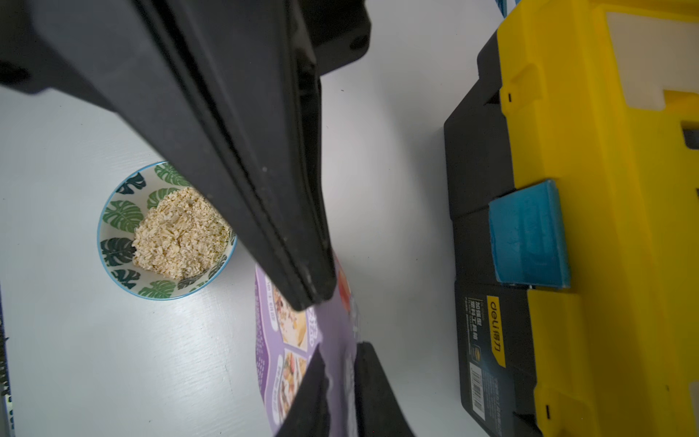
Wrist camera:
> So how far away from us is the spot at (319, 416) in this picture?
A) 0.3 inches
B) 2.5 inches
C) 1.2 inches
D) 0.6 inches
B
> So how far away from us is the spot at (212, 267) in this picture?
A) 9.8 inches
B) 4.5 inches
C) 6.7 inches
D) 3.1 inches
A
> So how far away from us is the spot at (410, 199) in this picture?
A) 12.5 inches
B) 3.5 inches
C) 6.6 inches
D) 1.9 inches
A
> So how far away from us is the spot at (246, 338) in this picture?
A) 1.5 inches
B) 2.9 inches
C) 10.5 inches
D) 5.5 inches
C
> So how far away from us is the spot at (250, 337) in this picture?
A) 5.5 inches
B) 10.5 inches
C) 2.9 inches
B
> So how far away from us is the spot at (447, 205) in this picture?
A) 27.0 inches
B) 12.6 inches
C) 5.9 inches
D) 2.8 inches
B
